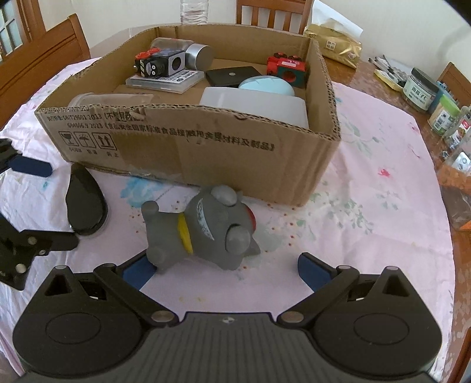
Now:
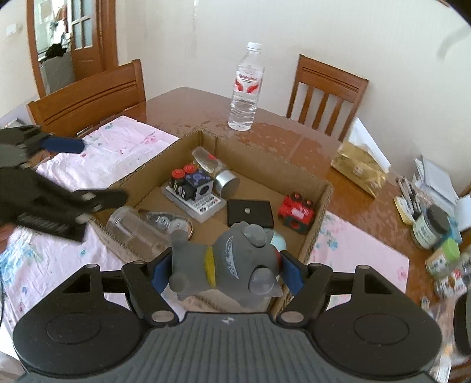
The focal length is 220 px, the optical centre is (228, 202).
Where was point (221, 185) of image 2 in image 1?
[194, 56]
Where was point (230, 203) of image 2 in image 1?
[209, 73]
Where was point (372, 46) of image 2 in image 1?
out of view
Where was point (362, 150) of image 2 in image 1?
[328, 29]
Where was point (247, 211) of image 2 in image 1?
[232, 74]
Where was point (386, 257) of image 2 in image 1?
[392, 112]
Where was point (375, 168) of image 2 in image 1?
[348, 40]
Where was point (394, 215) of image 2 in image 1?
[380, 83]
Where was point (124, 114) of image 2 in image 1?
[69, 64]
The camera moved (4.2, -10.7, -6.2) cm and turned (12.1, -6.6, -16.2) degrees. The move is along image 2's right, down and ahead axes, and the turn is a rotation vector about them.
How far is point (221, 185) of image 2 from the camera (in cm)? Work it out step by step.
Match in image 1: (194, 56)
Lens distortion: too large to triangulate
Estimated depth ≈ 31.9 cm
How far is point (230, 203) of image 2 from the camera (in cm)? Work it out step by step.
Match in image 1: (209, 73)
Lens distortion: too large to triangulate
Estimated depth ≈ 33.2 cm
